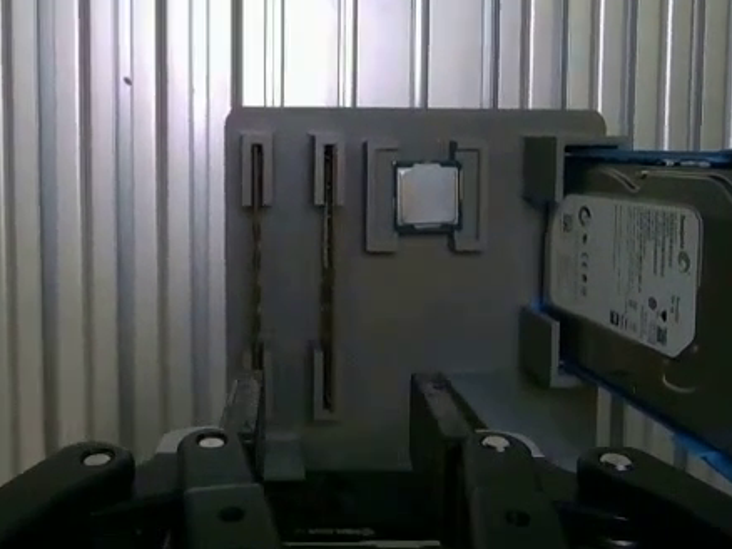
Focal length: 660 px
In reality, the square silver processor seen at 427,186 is 3.2 centimetres wide.
